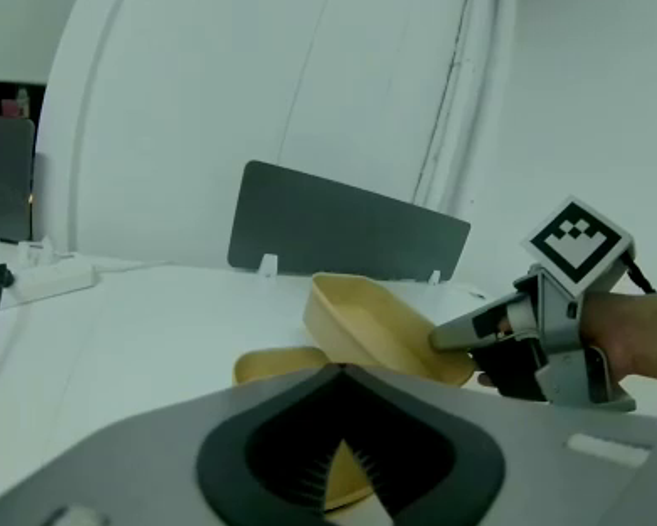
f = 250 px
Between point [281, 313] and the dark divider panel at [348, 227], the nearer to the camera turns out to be point [281, 313].
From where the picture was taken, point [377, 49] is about 58.5 centimeters away.
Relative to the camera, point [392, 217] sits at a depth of 67.8 centimeters.
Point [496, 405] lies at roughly 6.8 centimeters from the camera.
